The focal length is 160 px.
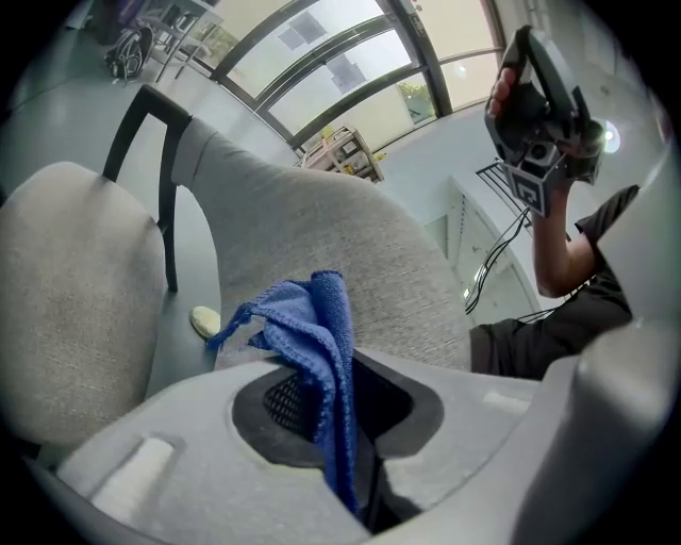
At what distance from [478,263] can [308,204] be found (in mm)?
5146

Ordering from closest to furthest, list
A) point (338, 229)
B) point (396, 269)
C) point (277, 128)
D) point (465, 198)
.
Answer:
point (396, 269), point (338, 229), point (277, 128), point (465, 198)

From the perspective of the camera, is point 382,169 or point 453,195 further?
point 453,195

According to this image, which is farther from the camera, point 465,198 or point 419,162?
point 465,198

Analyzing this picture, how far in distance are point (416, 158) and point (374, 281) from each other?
3.150 meters

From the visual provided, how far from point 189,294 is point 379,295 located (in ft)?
2.555

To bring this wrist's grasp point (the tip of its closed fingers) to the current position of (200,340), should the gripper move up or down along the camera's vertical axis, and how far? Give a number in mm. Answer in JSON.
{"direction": "down", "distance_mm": 243}

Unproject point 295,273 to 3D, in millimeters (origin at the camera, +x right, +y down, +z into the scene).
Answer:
(-45, 4, 169)

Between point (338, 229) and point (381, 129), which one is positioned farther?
point (381, 129)

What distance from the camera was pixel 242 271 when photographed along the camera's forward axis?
19.7 centimetres

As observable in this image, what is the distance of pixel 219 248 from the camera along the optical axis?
218 mm

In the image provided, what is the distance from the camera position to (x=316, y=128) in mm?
2015

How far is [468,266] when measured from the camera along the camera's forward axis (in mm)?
4256

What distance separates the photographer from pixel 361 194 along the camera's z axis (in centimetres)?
16.8

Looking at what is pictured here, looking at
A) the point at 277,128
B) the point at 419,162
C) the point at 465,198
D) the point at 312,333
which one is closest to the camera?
the point at 312,333

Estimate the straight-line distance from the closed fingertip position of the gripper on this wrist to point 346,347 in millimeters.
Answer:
25

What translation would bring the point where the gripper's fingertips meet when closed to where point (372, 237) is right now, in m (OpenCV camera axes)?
(0.026, -0.083, 0.042)

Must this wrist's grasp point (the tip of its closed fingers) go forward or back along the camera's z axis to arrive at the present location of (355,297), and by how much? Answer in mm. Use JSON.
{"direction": "forward", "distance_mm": 30}

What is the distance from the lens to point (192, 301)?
53.2 cm

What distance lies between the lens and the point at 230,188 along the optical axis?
0.192 meters

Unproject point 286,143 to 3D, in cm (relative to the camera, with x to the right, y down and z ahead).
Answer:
(-81.0, -201.3, 211.7)

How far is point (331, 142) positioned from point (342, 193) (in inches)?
64.67

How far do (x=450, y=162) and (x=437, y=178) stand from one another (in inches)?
15.72

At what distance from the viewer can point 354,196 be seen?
169 mm

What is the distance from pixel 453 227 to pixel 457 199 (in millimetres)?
1072

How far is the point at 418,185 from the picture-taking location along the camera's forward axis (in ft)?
8.970

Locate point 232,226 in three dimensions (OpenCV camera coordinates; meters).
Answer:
(-0.154, -0.063, 0.207)
